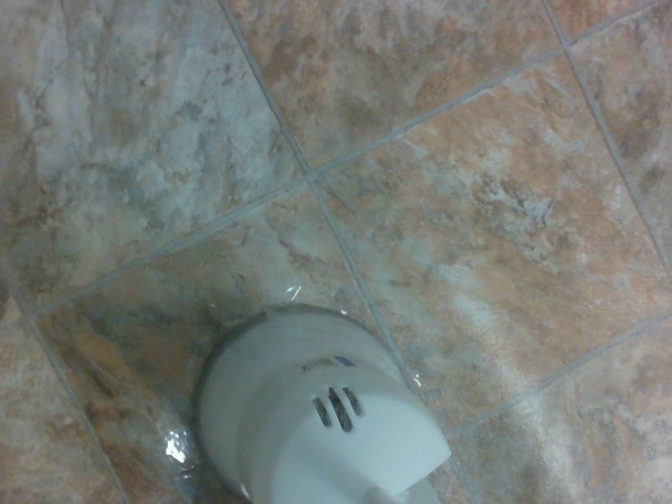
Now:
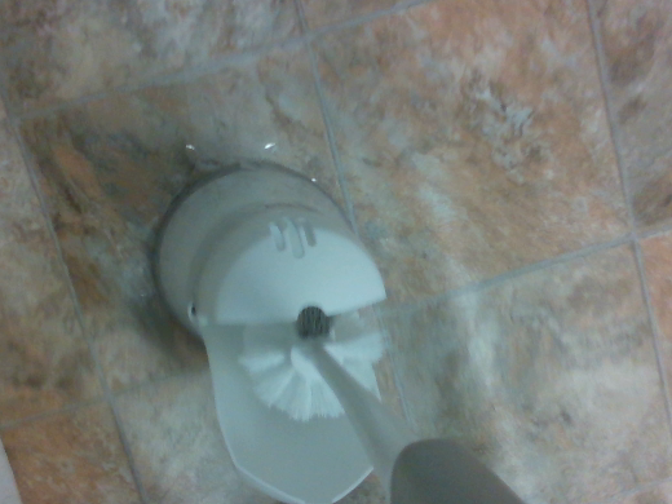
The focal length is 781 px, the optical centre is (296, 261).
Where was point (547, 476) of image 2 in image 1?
out of view
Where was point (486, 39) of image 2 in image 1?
[488, 143]
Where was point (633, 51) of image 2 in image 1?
[639, 120]
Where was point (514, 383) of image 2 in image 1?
[598, 483]
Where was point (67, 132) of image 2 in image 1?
[87, 319]
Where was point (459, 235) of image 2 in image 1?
[505, 340]
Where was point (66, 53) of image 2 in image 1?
[73, 241]
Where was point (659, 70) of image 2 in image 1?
[669, 134]
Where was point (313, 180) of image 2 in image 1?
[343, 312]
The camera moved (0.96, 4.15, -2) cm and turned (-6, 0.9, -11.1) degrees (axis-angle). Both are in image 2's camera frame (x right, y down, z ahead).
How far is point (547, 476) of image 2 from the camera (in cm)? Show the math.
In image 1: out of view, so can't triangulate
Depth ~ 59.7 cm
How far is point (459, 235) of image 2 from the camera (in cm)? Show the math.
In image 1: (505, 340)
Lens distortion: small
With the camera's turn undone = (505, 340) rotated by (6, -0.9, 11.1) degrees = (479, 295)
Disparity in y = 295 - 235 = 60 px
Pixels from centre = 295 - 261 = 34 px
Depth = (focal length * move down - pixels from centre * move ahead) / disparity = (781 * 4.15 - 34 * (-2)) / 60 = (3241.15 - (-68)) / 60 = 3309.15 / 60 = 55.2 cm
